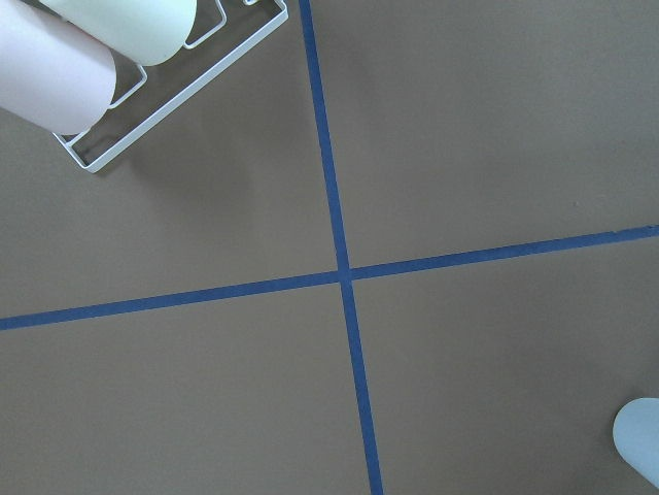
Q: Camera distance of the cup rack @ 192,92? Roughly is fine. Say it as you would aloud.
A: Forty-two centimetres
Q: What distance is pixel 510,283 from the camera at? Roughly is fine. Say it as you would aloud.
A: Forty centimetres
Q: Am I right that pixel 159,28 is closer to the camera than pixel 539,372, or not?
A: Yes
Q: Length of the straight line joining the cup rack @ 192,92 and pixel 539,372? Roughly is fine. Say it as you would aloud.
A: Thirty-eight centimetres
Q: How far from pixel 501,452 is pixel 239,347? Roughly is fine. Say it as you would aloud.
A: Twenty-three centimetres
